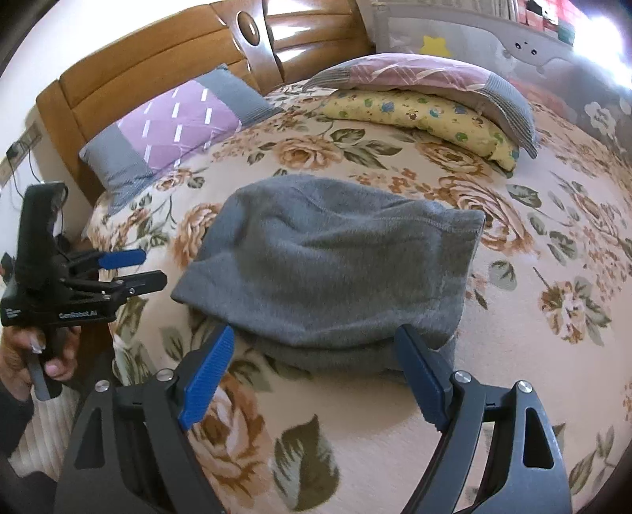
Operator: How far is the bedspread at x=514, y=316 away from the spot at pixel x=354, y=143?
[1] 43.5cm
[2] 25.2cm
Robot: [1]
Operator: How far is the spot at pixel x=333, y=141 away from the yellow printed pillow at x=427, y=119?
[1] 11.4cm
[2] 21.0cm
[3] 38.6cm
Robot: [2]
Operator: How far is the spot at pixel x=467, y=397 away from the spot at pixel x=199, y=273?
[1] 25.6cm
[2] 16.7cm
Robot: [1]
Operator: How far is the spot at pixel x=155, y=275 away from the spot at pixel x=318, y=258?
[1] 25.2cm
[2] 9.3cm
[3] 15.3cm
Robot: [3]
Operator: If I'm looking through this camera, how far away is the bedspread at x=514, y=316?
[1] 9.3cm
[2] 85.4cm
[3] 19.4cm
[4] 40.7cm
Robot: [3]
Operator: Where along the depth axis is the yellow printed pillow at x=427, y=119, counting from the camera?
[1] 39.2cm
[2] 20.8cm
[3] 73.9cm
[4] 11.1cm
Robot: [1]
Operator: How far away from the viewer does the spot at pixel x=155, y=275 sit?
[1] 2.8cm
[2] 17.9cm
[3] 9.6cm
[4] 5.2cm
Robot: [2]
